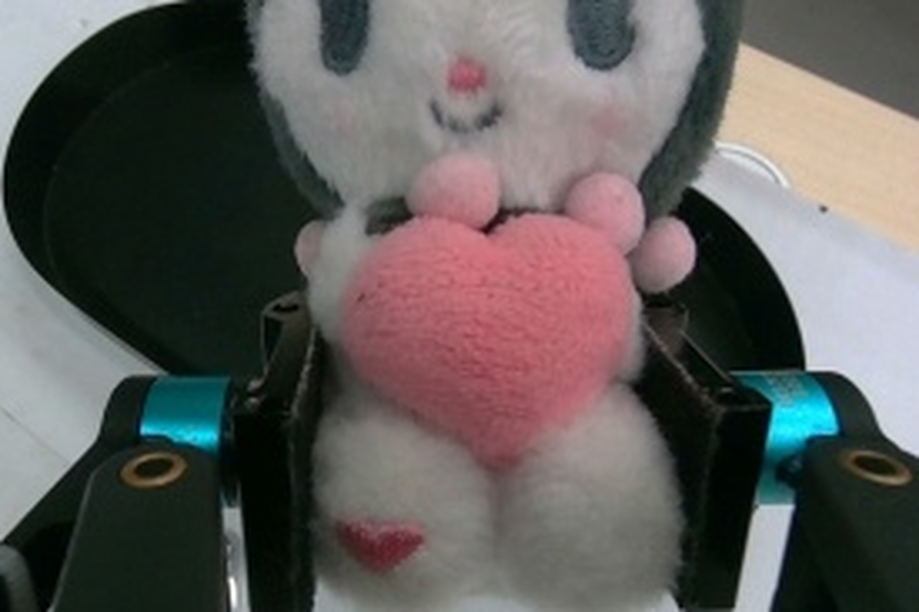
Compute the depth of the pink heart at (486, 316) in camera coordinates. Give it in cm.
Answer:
Approximately 7.3 cm.
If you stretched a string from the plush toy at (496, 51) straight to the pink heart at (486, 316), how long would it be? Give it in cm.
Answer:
It comes to 2.8 cm.
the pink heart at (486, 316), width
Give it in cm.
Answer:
Somewhere near 2.8 cm.
